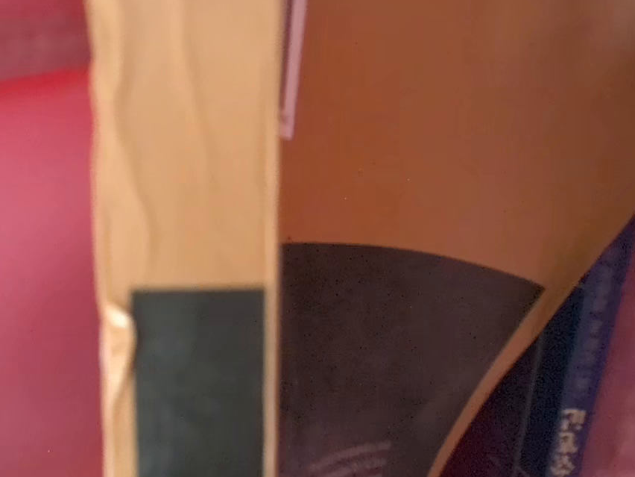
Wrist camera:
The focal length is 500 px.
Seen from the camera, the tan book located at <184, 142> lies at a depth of 4.7 cm.
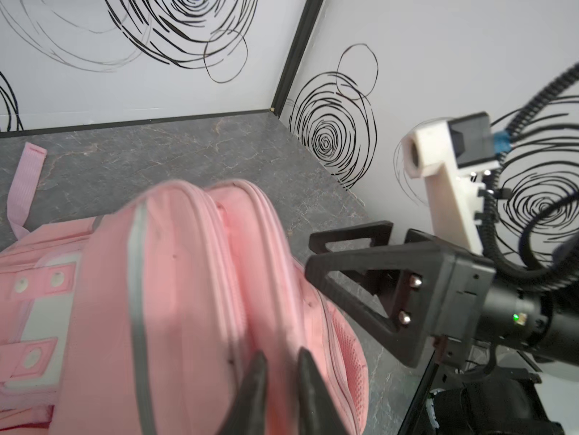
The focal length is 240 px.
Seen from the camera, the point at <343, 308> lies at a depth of 15.5 cm.
